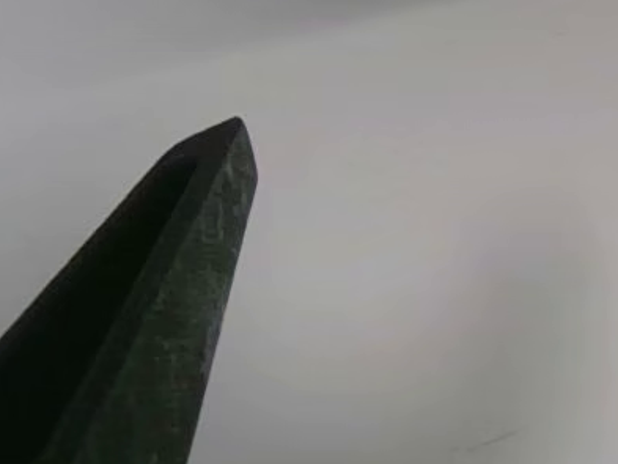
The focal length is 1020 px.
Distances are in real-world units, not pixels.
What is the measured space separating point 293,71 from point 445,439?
11.1 cm

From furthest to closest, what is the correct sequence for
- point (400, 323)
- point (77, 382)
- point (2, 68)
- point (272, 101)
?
1. point (2, 68)
2. point (272, 101)
3. point (400, 323)
4. point (77, 382)

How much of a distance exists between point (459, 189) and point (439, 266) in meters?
0.021

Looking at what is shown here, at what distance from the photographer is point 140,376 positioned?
0.091 metres

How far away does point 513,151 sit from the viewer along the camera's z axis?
0.865ft

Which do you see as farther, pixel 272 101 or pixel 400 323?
pixel 272 101

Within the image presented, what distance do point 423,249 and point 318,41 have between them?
7.0cm

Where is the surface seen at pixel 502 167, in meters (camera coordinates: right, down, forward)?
(0.051, -0.017, 0.263)

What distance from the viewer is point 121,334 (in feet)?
0.299

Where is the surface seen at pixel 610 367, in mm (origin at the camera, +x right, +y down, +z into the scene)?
(73, 33, 239)

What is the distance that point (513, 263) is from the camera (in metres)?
0.255

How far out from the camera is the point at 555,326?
0.807 feet

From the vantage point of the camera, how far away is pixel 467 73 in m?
0.275

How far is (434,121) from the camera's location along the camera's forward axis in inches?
10.76

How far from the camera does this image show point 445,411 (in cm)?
24.8

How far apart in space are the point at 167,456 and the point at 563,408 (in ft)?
0.527

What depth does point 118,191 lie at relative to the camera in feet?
0.969

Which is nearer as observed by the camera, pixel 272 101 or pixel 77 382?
pixel 77 382

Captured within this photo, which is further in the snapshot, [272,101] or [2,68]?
[2,68]

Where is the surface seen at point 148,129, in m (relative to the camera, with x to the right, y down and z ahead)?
(-0.042, -0.029, 0.298)

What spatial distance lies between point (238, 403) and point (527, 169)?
9.4cm

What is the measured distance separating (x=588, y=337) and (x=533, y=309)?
0.016 meters

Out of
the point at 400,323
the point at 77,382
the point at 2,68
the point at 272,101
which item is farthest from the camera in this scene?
the point at 2,68
